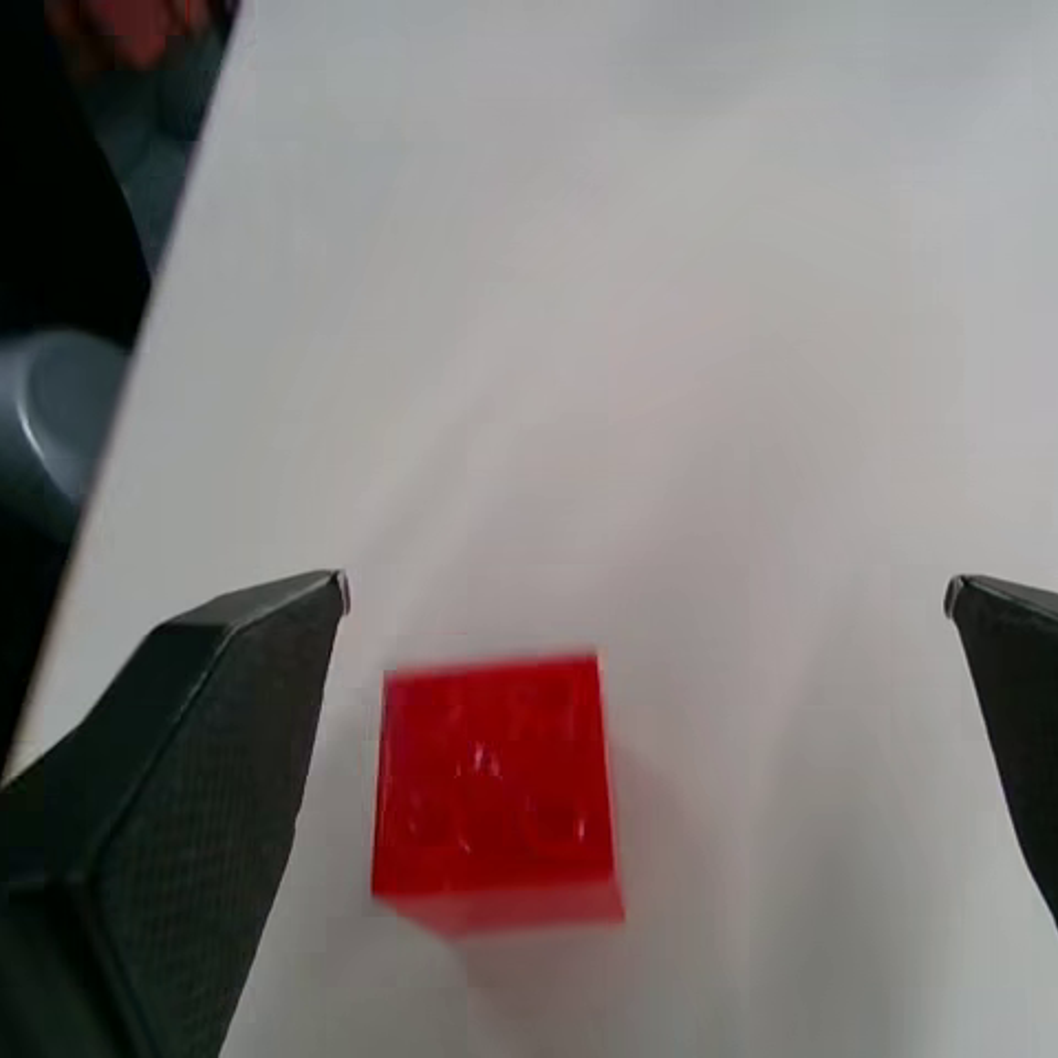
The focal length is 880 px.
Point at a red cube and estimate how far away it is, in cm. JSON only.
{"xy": [494, 785], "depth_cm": 11.1}
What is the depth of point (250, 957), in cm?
7.5
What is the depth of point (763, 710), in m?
0.142
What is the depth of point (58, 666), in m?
0.164
